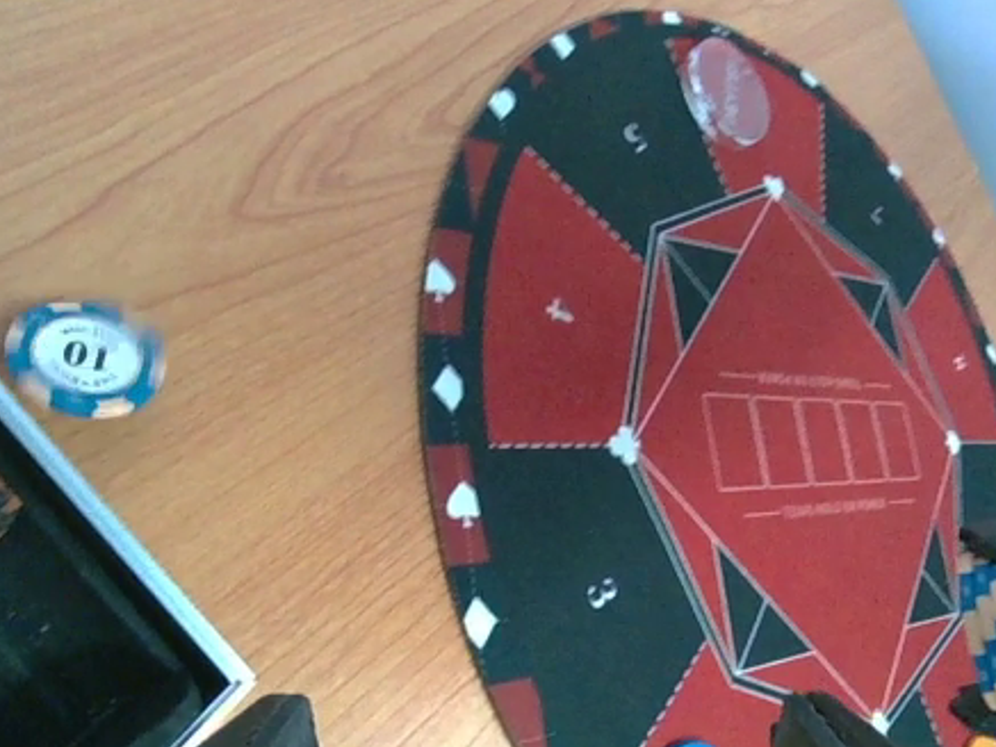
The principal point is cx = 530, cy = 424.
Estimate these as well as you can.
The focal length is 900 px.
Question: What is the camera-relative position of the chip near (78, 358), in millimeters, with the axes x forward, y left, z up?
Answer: (241, 123, 18)

